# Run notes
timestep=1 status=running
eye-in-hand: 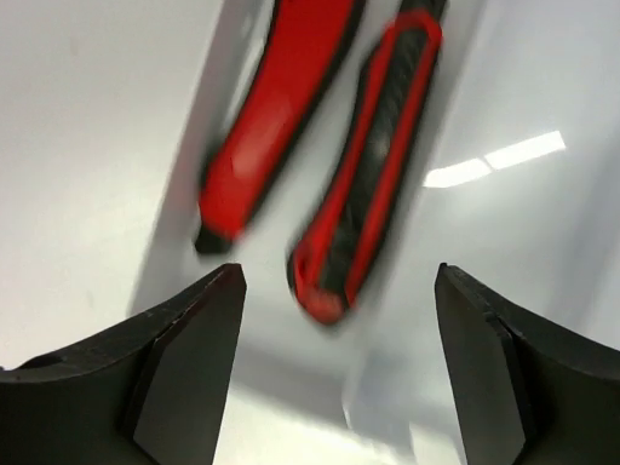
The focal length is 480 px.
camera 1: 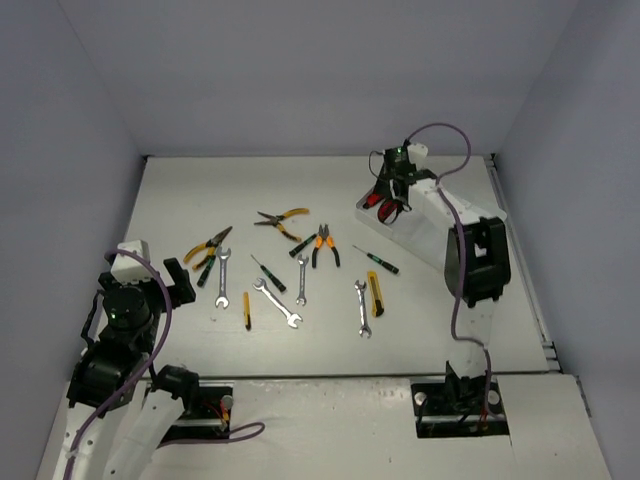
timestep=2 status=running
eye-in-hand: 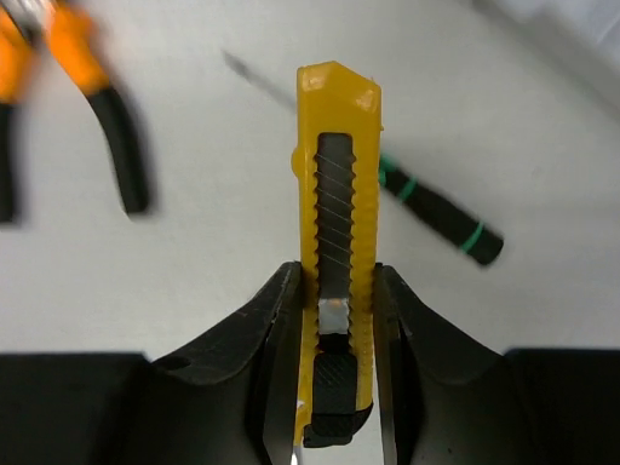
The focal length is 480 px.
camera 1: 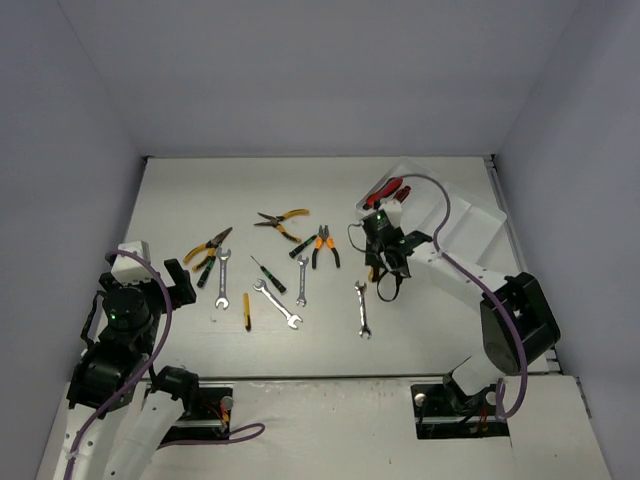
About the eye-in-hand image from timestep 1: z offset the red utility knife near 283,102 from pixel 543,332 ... 11.4 cm
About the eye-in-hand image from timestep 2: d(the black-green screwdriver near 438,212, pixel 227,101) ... 11.0 cm
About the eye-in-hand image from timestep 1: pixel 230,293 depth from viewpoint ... 13.8 cm
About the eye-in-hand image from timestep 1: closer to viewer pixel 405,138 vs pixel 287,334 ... pixel 405,138
